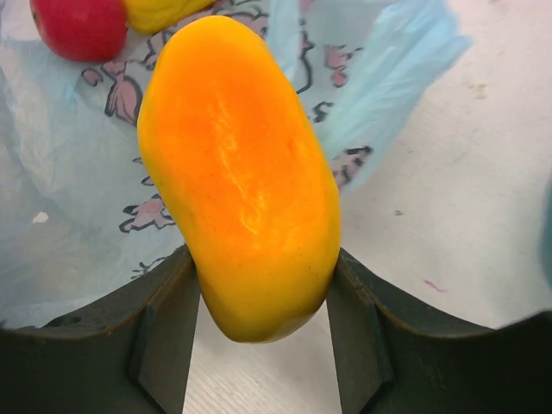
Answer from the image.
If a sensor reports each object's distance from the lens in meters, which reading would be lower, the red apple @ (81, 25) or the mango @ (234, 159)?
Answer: the mango
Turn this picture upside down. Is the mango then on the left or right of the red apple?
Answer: left
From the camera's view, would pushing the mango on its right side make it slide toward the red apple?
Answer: yes
